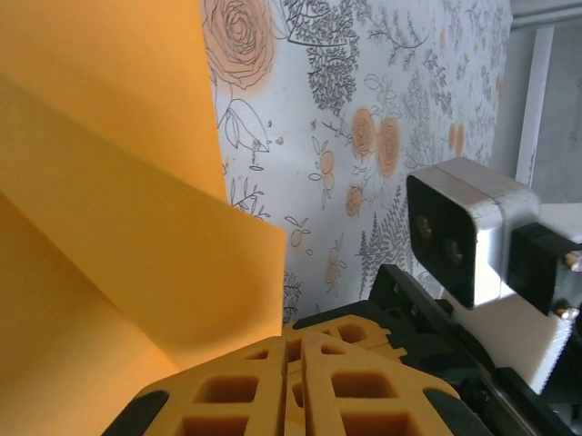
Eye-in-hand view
From the lens, the spot at pixel column 155, row 357 is about 10.8 cm away.
From the spot at pixel column 165, row 84 to the spot at pixel column 155, row 357 it is 8.1 cm.
The spot at pixel column 450, row 151 has a depth from the camera of 37.8 cm.
Between the spot at pixel column 466, row 210 and the spot at pixel column 56, row 303, the one lying at greater depth is the spot at pixel column 466, row 210.
